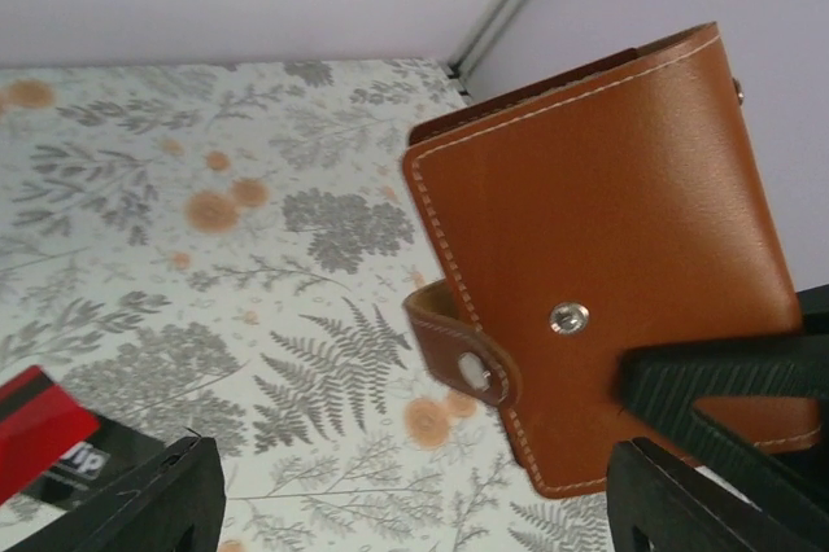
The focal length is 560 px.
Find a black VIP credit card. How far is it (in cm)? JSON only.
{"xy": [116, 448], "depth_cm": 33.1}
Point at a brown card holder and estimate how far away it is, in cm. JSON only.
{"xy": [585, 188], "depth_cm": 12.3}
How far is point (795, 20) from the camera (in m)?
0.509
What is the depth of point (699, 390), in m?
0.131
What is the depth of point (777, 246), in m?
0.126
